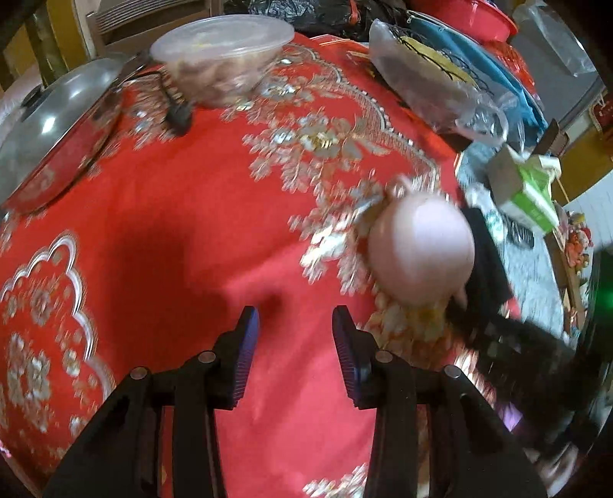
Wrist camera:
depth at the red tablecloth at (184, 215): 19.3 cm
